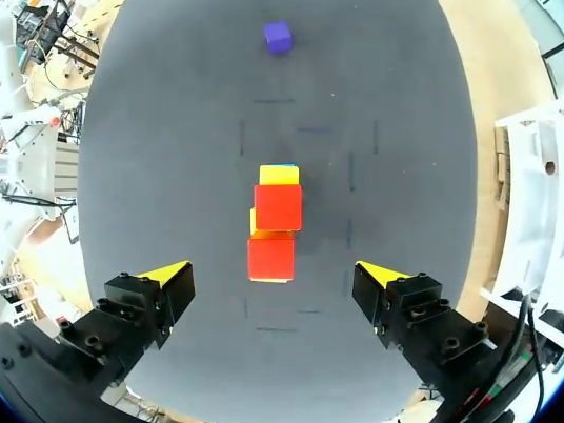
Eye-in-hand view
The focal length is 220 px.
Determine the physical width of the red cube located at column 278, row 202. 0.03 meters
